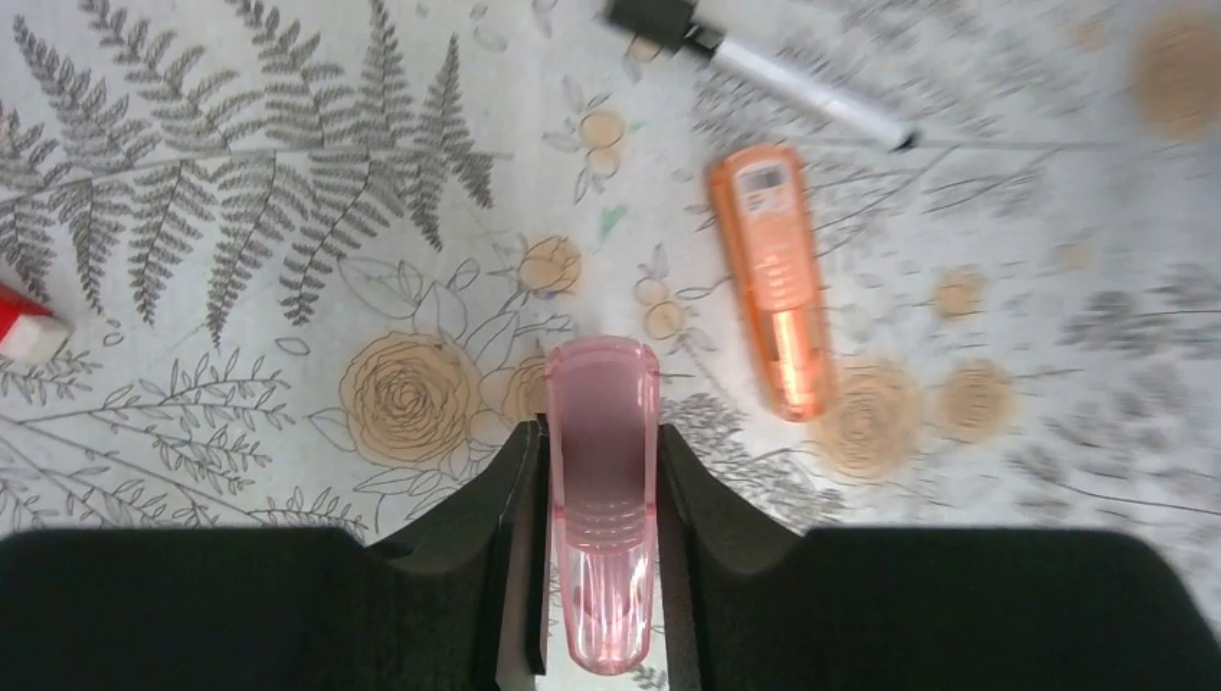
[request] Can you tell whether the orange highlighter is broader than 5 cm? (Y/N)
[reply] N
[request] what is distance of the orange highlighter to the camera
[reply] 18.3 cm
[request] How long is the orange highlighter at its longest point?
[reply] 8.5 cm
